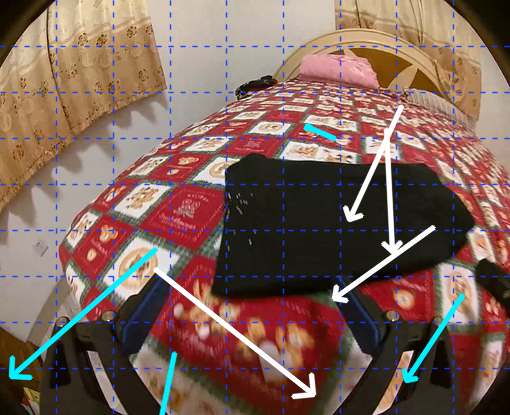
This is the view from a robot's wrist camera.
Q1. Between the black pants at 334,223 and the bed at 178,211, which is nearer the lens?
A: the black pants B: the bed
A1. A

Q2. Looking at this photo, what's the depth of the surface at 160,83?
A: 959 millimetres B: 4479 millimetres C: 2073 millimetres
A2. A

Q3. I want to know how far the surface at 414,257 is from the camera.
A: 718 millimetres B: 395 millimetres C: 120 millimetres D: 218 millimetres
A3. C

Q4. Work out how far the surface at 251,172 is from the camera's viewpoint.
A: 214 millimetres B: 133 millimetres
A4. A

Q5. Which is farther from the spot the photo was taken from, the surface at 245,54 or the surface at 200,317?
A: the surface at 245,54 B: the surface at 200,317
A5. A

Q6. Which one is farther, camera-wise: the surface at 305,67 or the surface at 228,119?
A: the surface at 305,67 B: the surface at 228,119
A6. A

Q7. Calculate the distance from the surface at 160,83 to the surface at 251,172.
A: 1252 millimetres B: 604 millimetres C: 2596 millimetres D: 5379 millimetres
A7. A

